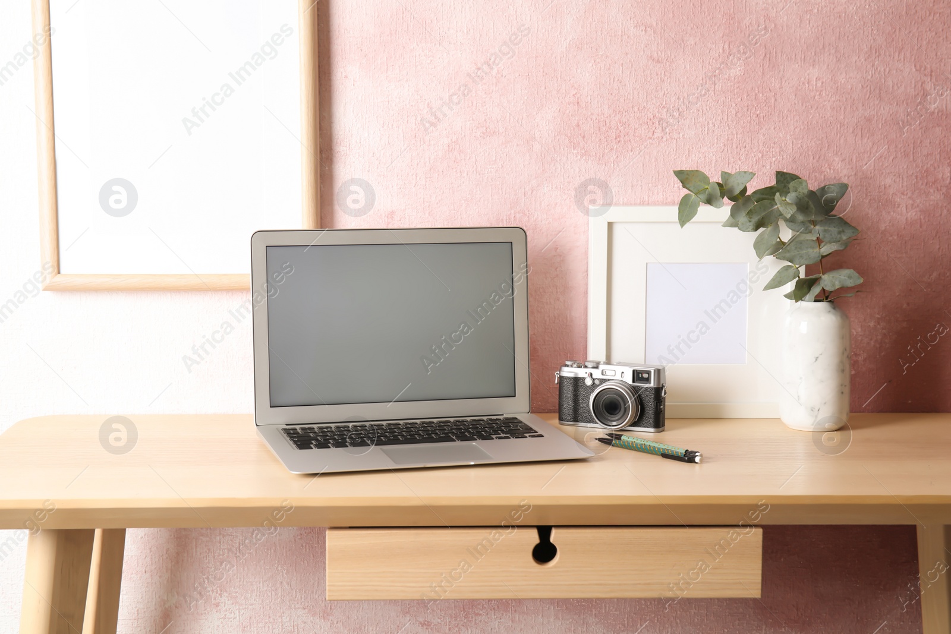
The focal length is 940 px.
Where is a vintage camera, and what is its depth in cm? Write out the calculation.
Position in the image: (611, 396)
Endpoints: (559, 391), (664, 399)
Span in pixels = √((664 − 559)² + (399 − 391)²) = 105 px
Physical span ≈ 11.9 cm
Distance = focal length × physical span ÷ span in pixels = 940 × 11.9 ÷ 105 = 106.5 cm
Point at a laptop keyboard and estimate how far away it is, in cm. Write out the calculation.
Position in the image: (409, 432)
Endpoints: (285, 435), (540, 434)
Span in pixels = √((540 − 285)² + (435 − 434)²) = 255 px
Physical span ≈ 27.5 cm
Distance = focal length × physical span ÷ span in pixels = 940 × 27.5 ÷ 255 = 101.4 cm
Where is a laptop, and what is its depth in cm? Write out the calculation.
Position in the image: (394, 350)
Endpoints: (254, 318), (591, 453)
Span in pixels = √((591 − 254)² + (453 − 318)²) = 363 px
Physical span ≈ 41.1 cm
Distance = focal length × physical span ÷ span in pixels = 940 × 41.1 ÷ 363 = 106.4 cm
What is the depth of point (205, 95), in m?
1.14
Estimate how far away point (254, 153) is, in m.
1.15
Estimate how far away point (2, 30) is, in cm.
112.9
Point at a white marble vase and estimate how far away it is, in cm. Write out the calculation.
Position in the image: (815, 367)
Endpoints: (814, 431), (817, 301)
Span in pixels = √((817 − 814)² + (431 − 301)²) = 130 px
Physical span ≈ 14.7 cm
Distance = focal length × physical span ÷ span in pixels = 940 × 14.7 ÷ 130 = 106.3 cm
